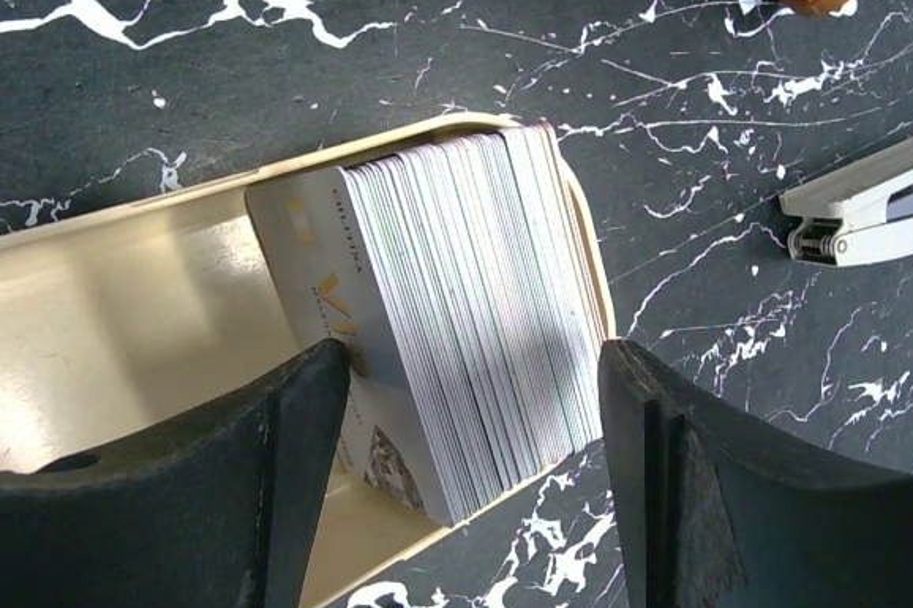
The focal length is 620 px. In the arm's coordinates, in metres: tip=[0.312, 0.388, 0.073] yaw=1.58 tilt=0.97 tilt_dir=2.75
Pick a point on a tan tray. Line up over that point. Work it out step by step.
Tan tray: pixel (142, 311)
Where the gripper would land: (472, 349)
Error right in the picture ≈ -0.069 m
Error up in the picture ≈ 0.008 m
Picture right, in the arm's axes = (cos(yaw), sin(yaw)) = (cos(1.58), sin(1.58)) = (-0.009, 1.000)
Picture up, in the arm's axes = (-sin(yaw), cos(yaw)) = (-1.000, -0.009)
Move = error right · picture right + error up · picture up = -0.069 · (-0.009, 1.000) + 0.008 · (-1.000, -0.009) = (-0.007, -0.069) m
Goal = tip + move = (0.312, 0.388) + (-0.007, -0.069) = (0.305, 0.319) m
Length of the move = √((-0.007)² + (-0.069)²) = 0.069 m
Lined up already (within 0.02 m)? 0.069 ≥ 0.02, so no
